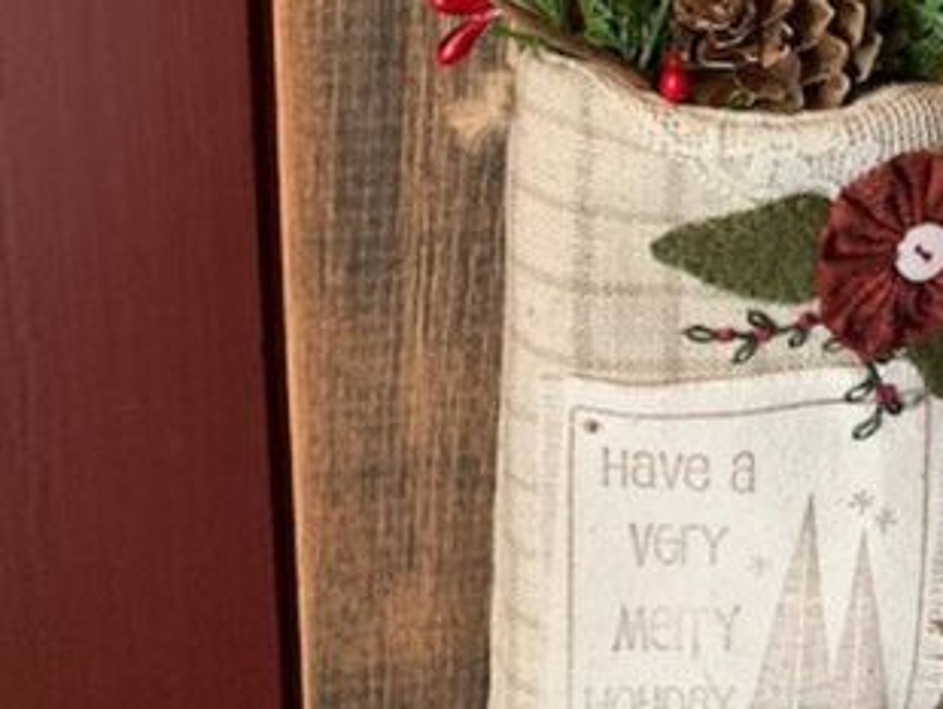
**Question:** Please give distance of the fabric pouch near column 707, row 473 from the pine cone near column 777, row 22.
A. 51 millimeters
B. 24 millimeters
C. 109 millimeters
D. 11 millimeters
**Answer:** C

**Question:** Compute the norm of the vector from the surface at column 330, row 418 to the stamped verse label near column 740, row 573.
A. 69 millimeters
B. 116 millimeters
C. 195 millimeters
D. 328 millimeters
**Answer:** B

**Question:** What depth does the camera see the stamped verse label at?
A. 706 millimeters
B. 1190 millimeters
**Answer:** A

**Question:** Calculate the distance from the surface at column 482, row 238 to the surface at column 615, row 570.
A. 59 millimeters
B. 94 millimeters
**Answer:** B

